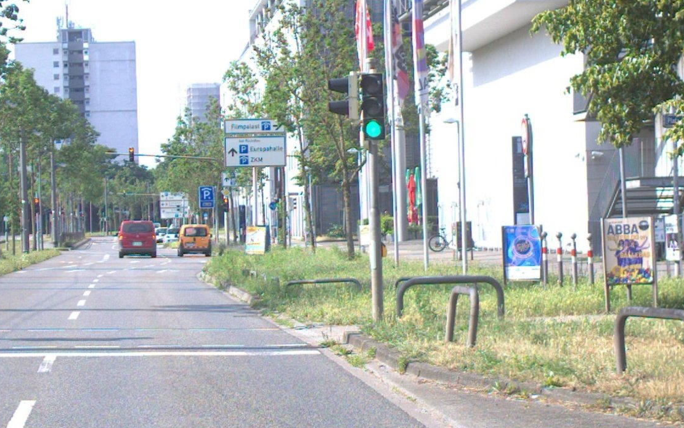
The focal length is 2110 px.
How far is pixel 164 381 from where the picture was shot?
18.9m

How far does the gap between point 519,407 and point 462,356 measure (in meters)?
3.26

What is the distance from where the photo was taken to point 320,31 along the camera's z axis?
60.8 m

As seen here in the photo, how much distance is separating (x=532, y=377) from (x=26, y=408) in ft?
13.1

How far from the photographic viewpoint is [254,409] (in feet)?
53.3

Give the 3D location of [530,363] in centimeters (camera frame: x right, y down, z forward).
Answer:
(151, 119, 1697)

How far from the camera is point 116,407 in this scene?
1637cm

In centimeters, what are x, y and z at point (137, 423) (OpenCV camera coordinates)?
(-148, 150, 1521)

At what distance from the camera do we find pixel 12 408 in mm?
16176

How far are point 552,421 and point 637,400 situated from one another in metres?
0.69

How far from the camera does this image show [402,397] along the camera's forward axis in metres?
17.3

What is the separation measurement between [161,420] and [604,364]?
4.09 metres

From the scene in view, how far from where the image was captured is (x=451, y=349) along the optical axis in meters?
19.9

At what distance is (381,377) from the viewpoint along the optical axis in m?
19.1

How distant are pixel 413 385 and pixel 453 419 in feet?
8.37

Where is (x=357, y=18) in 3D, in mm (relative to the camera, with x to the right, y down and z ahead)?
(449, -5538, 60479)

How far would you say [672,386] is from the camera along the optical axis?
15.0m

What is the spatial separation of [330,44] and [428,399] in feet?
139
